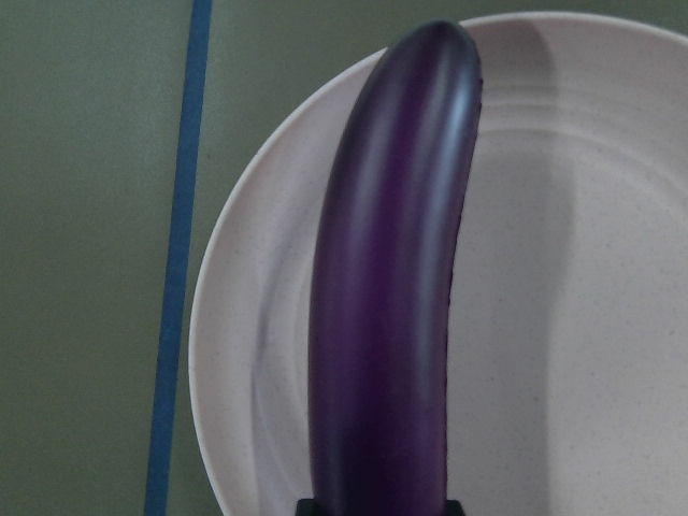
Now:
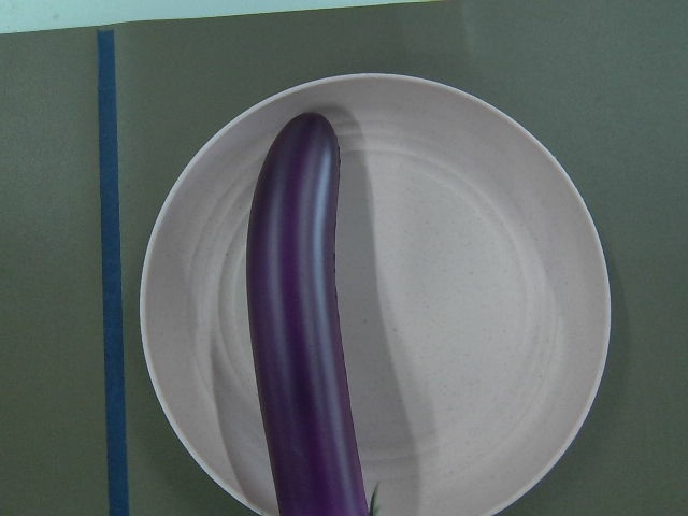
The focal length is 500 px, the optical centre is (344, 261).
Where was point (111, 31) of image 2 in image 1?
out of view
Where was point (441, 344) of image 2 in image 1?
[607, 432]
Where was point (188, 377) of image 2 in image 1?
[244, 414]
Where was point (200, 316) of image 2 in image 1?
[270, 335]
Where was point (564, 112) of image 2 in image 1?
out of view
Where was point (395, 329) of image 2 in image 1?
[536, 397]
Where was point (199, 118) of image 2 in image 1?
[303, 74]
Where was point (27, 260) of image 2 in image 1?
[89, 234]
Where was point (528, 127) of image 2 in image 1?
out of view
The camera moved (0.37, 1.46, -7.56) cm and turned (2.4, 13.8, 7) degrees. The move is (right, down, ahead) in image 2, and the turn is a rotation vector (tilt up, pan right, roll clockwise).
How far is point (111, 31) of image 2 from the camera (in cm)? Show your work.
In image 1: out of view, so can't triangulate
Estimated depth ≈ 29.3 cm
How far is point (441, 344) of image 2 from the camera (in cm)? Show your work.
In image 1: (607, 432)
Lens distortion: small
Corrected for the turn = (607, 432) rotated by (-2.4, -13.8, -7) degrees = (489, 415)
Disparity in y = 415 - 344 = 71 px
Pixels from centre = 415 - 261 = 154 px
Depth = (focal length * move down - pixels from centre * move ahead) / disparity = (500 * 1.46 - 154 * (-7.56)) / 71 = (730 - (-1164.24)) / 71 = 1894.24 / 71 = 26.7 cm
